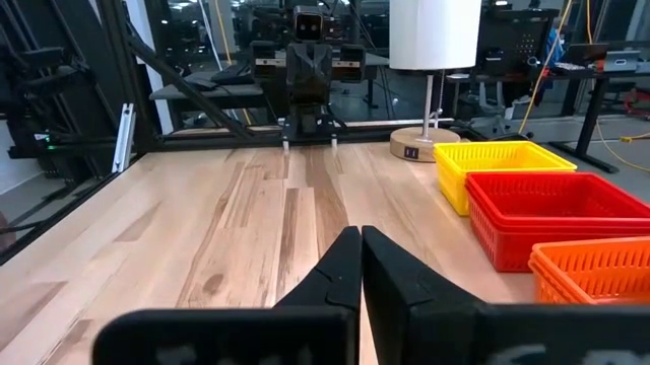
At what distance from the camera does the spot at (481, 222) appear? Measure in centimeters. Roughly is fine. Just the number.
37

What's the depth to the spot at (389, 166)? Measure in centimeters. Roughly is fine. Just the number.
62

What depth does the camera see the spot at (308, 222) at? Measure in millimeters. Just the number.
445

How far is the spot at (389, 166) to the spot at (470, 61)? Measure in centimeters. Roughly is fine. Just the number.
23

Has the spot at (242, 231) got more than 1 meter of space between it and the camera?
no

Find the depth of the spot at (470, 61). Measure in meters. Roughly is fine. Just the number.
0.57

